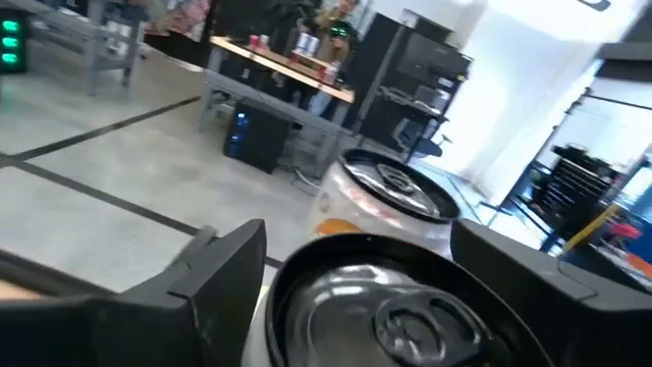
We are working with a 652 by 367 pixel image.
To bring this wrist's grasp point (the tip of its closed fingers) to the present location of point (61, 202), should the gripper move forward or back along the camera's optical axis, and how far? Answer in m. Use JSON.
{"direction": "forward", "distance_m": 1.464}

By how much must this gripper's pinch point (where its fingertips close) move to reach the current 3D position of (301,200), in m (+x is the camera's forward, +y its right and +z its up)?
(2.522, -0.212, -0.112)

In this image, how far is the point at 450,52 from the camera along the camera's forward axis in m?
2.867

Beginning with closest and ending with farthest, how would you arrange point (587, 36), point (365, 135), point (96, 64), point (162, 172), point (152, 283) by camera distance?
point (152, 283) → point (162, 172) → point (96, 64) → point (365, 135) → point (587, 36)

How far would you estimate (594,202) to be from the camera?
1.769 metres

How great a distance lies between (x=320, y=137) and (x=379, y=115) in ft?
2.352

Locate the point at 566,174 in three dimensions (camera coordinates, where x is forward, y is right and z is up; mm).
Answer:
(2001, 1466, 54)

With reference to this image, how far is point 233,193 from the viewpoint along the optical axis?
230.6 centimetres

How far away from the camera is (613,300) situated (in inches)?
2.25

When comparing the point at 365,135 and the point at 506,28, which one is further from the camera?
the point at 506,28

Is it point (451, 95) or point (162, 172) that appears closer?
point (162, 172)

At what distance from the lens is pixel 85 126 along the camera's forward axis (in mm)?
2227

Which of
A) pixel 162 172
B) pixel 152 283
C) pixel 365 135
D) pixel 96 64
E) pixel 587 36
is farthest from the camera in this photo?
pixel 587 36

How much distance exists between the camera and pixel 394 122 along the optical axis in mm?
3497

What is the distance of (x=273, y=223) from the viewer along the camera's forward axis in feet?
7.167

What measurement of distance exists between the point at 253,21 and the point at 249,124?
1228mm

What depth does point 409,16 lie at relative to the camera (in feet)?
13.450

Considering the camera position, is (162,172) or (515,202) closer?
(162,172)

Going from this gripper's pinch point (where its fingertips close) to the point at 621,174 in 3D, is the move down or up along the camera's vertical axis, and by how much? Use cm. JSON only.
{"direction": "up", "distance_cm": 6.4}

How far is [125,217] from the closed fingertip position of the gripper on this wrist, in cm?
186.2

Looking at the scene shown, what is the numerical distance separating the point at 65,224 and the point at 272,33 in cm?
242.6

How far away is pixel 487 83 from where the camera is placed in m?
4.112

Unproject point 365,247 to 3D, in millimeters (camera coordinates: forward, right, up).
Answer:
(109, 13, -21)

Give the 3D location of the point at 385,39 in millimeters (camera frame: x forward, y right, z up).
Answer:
(3260, 584, 1426)

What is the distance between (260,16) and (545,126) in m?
3.665

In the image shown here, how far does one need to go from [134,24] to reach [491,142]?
4.284 metres

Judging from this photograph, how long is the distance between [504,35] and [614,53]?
47.79 inches
